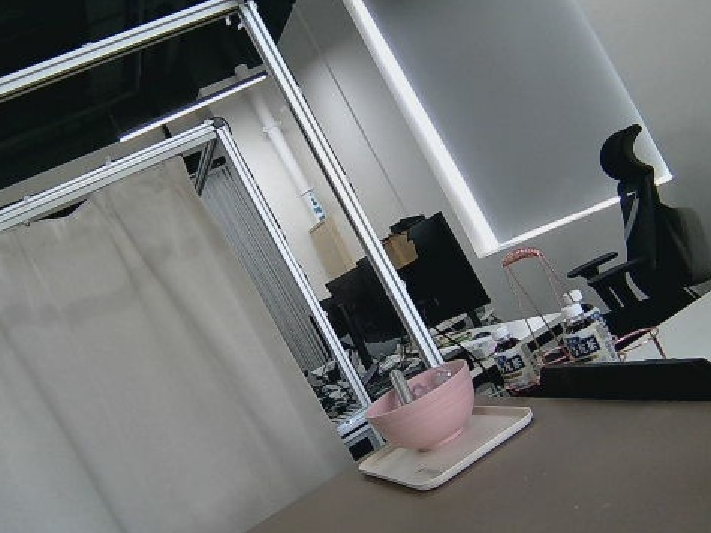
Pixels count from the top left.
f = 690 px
Depth-wise, the spot at <169, 440> or the spot at <406, 433>: which comes first? Answer in JSON.
Answer: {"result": "spot at <406, 433>"}
What's the distance to the spot at <213, 469> from the camera position in m? Answer in JSON.
Answer: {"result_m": 1.72}
What depth does the camera see the spot at <78, 235> at in m? Answer in JSON.
Answer: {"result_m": 1.77}
Report the depth value at the spot at <108, 312>. In m, please. Answer in JSON.
Answer: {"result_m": 1.74}
